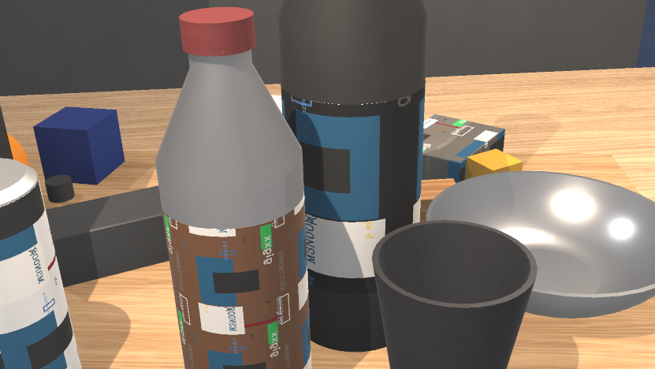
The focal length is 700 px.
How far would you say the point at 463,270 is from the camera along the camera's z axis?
377 mm

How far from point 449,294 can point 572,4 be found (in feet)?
2.397

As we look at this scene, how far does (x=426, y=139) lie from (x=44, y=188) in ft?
1.098

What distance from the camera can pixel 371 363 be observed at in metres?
0.392

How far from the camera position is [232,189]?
28.1 centimetres

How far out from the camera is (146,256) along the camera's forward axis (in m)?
0.483

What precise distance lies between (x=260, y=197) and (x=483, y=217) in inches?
10.11

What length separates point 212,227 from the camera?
0.946ft

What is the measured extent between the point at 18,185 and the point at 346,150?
0.151m

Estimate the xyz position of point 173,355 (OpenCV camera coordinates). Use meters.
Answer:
(-0.089, 0.099, 0.401)

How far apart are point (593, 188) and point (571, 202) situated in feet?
0.058

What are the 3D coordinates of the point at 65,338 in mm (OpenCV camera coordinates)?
(-129, 76, 341)

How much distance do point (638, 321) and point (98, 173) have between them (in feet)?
1.445

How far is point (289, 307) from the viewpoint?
0.319 m

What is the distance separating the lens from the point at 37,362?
0.328 metres

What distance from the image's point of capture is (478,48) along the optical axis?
3.285 feet

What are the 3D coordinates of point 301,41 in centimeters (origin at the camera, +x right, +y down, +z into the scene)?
(-1.2, -6.8, 33.1)

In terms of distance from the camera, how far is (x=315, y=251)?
0.379m
